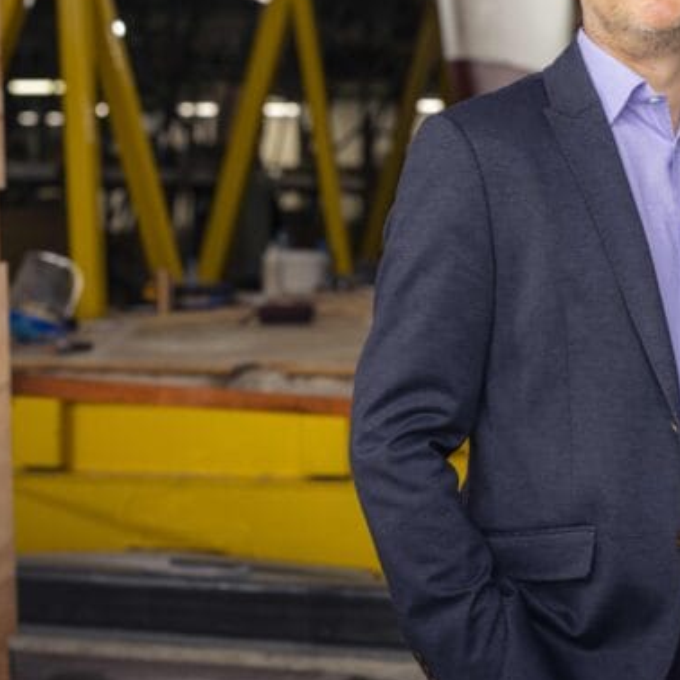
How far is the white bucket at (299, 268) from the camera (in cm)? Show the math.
Endpoints: (262, 270), (328, 270)
True size: about 33.6 cm
Size in the image = 328 - 262 = 66 px
Focal length: about 1370 px
Depth = focal length * true size / size in the image = 1370 * 33.6 / 66 = 697.5 cm
